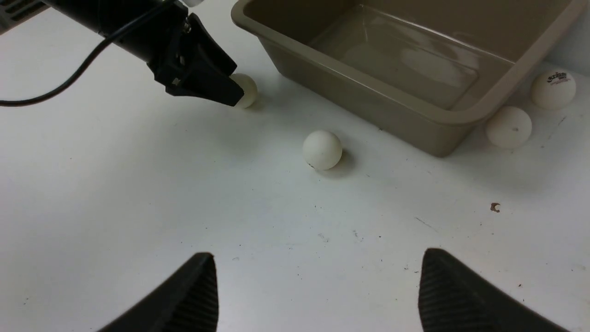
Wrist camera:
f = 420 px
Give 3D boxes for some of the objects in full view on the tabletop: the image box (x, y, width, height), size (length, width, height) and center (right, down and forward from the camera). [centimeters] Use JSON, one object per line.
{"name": "white ball", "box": [302, 130, 40, 40], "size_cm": [3.8, 2.8, 3.9], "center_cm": [2.8, -1.0, 41.9]}

